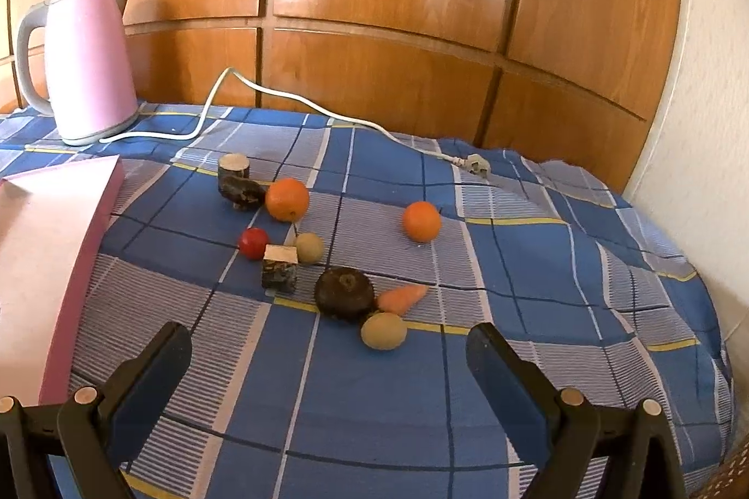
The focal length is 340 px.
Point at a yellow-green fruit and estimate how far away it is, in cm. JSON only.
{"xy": [383, 331], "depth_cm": 20.4}
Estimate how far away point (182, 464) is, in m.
0.13
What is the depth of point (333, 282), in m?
0.23
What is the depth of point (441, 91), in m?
0.49
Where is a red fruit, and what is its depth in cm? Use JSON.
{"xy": [254, 242], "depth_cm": 26.1}
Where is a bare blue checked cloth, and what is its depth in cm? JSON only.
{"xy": [390, 433], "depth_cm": 16.2}
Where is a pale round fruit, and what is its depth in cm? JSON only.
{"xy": [309, 248], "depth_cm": 26.5}
